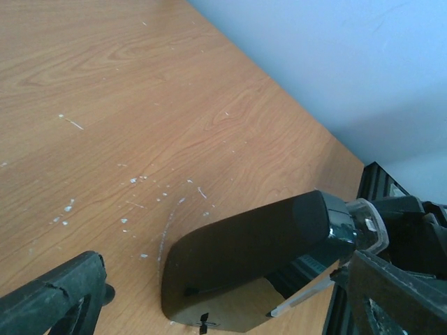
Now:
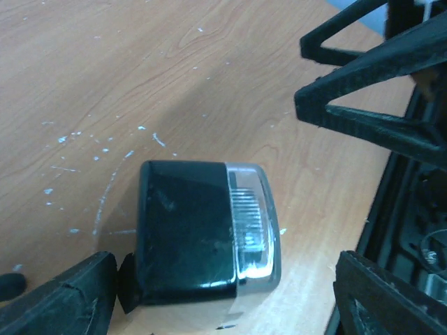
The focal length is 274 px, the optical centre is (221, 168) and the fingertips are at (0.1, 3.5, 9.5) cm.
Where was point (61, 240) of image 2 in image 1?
[135, 262]
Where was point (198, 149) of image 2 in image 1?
[229, 204]
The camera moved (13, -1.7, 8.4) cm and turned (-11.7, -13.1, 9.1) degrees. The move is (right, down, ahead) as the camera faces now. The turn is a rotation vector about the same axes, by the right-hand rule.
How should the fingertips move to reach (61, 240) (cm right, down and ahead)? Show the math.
Match in image 1: (135, 262)
Lens distortion: small
Without the rotation = (135, 262) rotated by (11.7, 13.1, -9.1) degrees = (213, 207)
Disparity in x = 213 - 61 = 152 px
Pixels from centre = 213 - 221 = -8 px
Depth = (focal length * move right - pixels from centre * move ahead) / disparity = (274 * 13 - (-8) * 8.4) / 152 = (3562 - (-67.2)) / 152 = 3629.2 / 152 = 23.9 cm
Right of the camera ≈ -14.1 cm
Down from the camera ≈ 6.4 cm
From the fingertips = (right, down, depth) - fingertips = (-14.1, 6.4, 23.9) - (0.1, 3.5, 9.5) = (-14.2, 2.9, 14.4) cm
Is that point where the fingertips would close? no
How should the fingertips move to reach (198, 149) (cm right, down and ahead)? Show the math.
Match in image 1: (229, 204)
Lens distortion: small
Without the rotation = (229, 204) rotated by (11.7, 13.1, -9.1) degrees = (294, 141)
Disparity in x = 294 - 198 = 96 px
Pixels from centre = 294 - 221 = 73 px
Depth = (focal length * move right - pixels from centre * move ahead) / disparity = (274 * 13 - 73 * 8.4) / 96 = (3562 - 613.2) / 96 = 2948.8 / 96 = 30.7 cm
Right of the camera = (x - centre x) * depth / focal length = (198 - 221) * 30.7 / 274 = -2.6 cm
Down from the camera = (y - centre y) * depth / focal length = (149 - 168) * 30.7 / 274 = -2.1 cm
From the fingertips = (right, down, depth) - fingertips = (-2.6, -2.1, 30.7) - (0.1, 3.5, 9.5) = (-2.7, -5.6, 21.2) cm
Is that point where the fingertips would close? no
